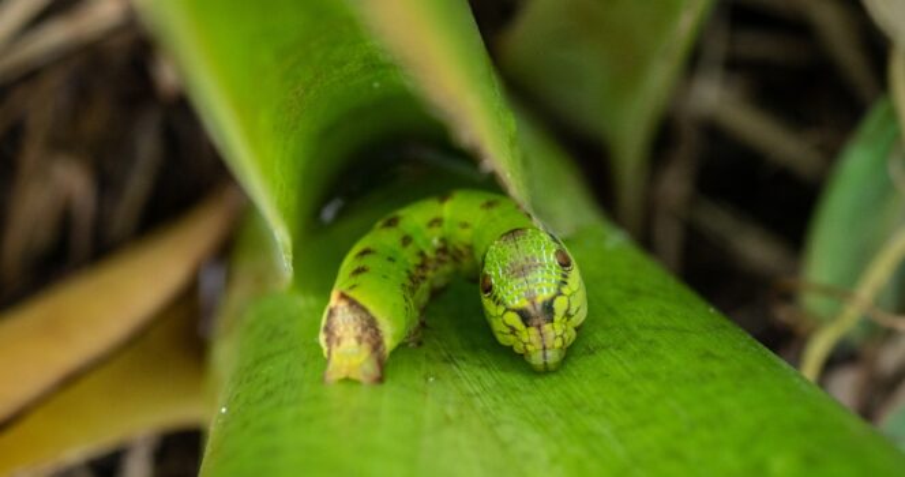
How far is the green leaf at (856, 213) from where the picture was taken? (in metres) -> 0.358 meters.
